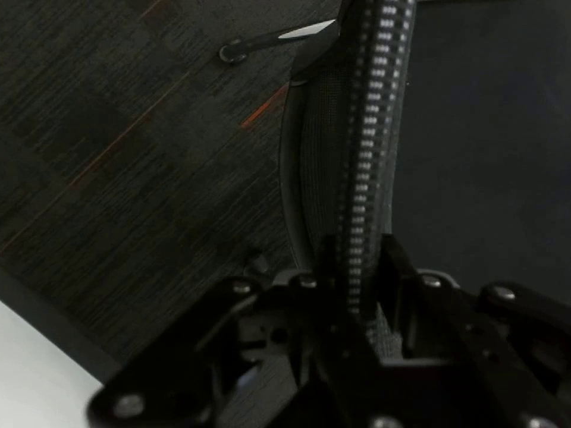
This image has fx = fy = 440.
<question>Under 0.36 m from the camera, the dark seat at (490, 143)?</question>
<answer>nope</answer>
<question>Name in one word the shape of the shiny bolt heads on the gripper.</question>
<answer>Round</answer>
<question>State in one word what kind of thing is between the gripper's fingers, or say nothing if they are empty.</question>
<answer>Strip</answer>
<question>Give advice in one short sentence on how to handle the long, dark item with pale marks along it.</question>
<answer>Grip it gently across its narrow width and avoid bending it sharply.</answer>
